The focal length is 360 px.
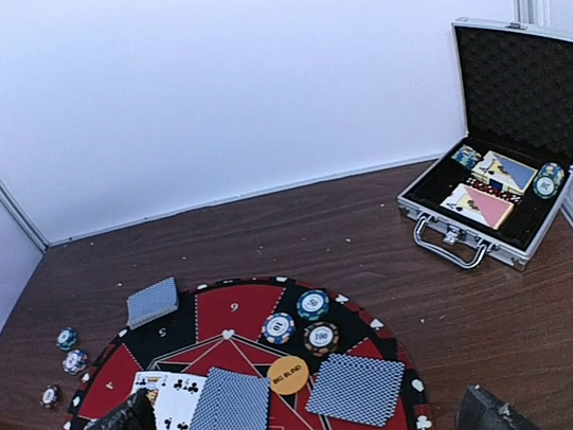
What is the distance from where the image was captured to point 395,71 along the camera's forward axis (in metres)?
0.530

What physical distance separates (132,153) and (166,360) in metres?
0.415

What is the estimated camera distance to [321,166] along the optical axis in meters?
0.654

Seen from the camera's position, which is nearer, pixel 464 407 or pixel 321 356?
pixel 464 407

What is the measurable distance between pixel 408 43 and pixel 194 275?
19.71 inches

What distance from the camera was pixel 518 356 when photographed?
30.1cm

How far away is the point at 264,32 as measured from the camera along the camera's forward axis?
511 mm

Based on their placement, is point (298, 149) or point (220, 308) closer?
point (220, 308)

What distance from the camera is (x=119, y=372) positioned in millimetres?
443

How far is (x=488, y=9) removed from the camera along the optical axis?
43.9cm

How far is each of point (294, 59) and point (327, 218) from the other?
25.9 centimetres

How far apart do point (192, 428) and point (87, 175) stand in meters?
0.586

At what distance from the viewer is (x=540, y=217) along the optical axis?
0.392 m

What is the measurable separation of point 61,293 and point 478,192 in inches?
31.02

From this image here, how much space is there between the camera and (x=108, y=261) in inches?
26.40

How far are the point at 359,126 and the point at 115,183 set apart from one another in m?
0.513

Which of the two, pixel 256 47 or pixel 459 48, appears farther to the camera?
pixel 256 47

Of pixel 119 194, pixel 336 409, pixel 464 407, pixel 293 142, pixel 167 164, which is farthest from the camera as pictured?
pixel 119 194

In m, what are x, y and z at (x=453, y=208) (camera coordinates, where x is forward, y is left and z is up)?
(0.456, -0.228, 0.010)

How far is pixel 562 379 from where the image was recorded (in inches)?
10.25

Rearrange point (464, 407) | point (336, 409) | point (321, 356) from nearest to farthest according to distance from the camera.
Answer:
point (464, 407)
point (336, 409)
point (321, 356)

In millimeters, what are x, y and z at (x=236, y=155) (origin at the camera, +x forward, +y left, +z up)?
(654, 92, 110)

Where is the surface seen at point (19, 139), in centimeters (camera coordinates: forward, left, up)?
(65.3, 61.0, 17.5)
